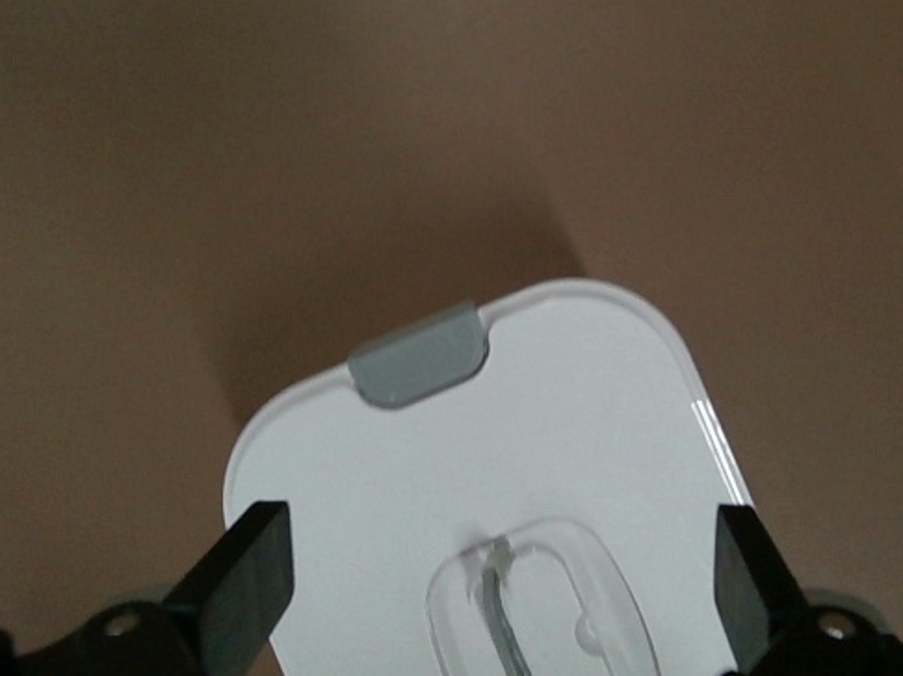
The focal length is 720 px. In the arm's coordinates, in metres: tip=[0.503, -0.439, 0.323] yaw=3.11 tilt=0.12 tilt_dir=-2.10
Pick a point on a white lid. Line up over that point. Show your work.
White lid: at (576, 465)
Spot straight below the gripper: (506, 409)
Gap right in the picture ≈ 0.033 m
Gap up in the picture ≈ -0.028 m
Picture right, in the arm's axes = (cos(yaw), sin(yaw)) = (cos(3.11), sin(3.11)) = (-1.000, 0.032)
Picture up, in the arm's axes = (-sin(yaw), cos(yaw)) = (-0.032, -1.000)
Move = gap right * picture right + gap up * picture up = 0.033 * (-1.000, 0.032) + (-0.028) * (-0.032, -1.000) = (-0.032, 0.029) m
New position = tip + move = (0.503, -0.439) + (-0.032, 0.029) = (0.471, -0.410) m
Length of the move = sqrt((-0.032)^2 + 0.029^2) = 0.043 m
Lined up before the move (within 0.02 m)? 0.043 >= 0.02, so no
